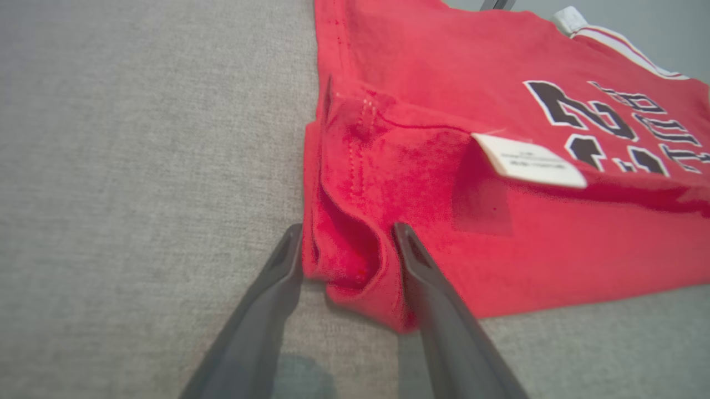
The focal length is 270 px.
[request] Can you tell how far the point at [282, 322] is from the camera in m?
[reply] 0.076 meters.
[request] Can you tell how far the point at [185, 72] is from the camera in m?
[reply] 0.123 meters.
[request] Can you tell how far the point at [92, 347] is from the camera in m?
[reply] 0.068 meters.
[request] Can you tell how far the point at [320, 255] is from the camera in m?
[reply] 0.091 meters.
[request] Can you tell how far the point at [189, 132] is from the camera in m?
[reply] 0.106 meters.
